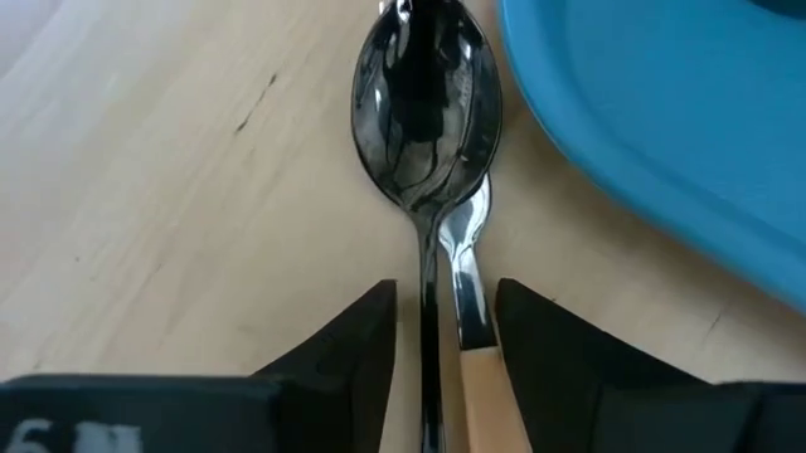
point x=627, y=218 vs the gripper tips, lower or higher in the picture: Higher.
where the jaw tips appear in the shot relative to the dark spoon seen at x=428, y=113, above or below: Below.
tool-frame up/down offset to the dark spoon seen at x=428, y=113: Up 4.8 centimetres.
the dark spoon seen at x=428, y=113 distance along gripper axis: 1.6 centimetres.
